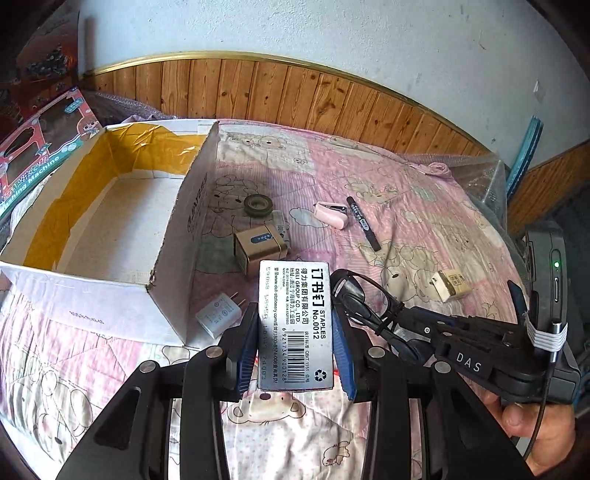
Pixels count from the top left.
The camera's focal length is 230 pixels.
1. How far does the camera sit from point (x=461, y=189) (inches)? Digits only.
25.7
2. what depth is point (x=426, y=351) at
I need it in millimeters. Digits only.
161
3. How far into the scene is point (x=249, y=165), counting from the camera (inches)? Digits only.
17.6
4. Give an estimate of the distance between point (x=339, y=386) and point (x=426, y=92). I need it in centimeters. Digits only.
82.2
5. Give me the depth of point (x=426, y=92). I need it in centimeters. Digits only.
51.2
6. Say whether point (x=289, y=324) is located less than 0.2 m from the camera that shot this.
yes
